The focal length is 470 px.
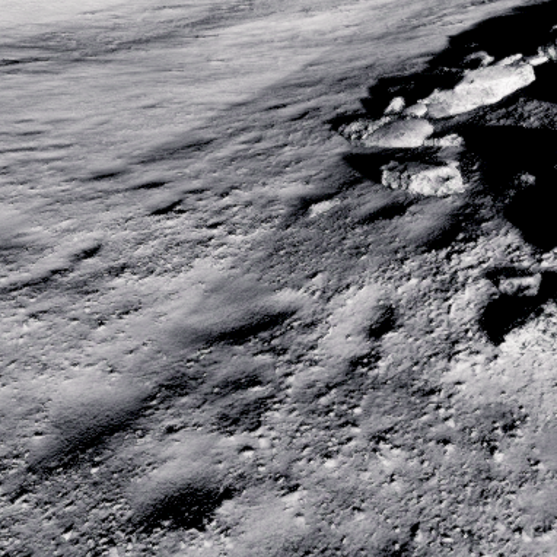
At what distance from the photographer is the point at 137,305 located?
18.3 feet

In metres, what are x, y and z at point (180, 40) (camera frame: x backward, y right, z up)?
(-18.50, -3.69, 9.13)

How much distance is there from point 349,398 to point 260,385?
2.72ft

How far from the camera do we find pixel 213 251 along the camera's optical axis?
6245 millimetres

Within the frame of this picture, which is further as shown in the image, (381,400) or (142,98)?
(142,98)

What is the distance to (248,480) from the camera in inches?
137

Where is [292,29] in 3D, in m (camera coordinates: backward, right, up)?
(-17.70, 0.59, 9.32)

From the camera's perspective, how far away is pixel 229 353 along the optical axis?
4712mm

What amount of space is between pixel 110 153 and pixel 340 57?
7.88 meters

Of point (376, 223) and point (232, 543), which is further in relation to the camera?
point (376, 223)

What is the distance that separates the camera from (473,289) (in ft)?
14.7

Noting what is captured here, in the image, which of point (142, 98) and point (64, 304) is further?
point (142, 98)

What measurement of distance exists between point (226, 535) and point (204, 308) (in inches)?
105

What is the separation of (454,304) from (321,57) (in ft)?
39.8

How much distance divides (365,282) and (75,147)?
7612mm

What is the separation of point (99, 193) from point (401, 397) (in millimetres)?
6209

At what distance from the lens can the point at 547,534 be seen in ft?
9.10

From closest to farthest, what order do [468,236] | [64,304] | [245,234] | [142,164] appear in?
[468,236] → [64,304] → [245,234] → [142,164]

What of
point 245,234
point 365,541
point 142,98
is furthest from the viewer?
point 142,98

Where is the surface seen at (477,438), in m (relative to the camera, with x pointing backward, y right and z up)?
(-3.43, 1.53, -1.23)

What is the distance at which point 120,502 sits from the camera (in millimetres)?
3513

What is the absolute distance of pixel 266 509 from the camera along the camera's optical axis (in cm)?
326

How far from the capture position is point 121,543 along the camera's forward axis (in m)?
3.25
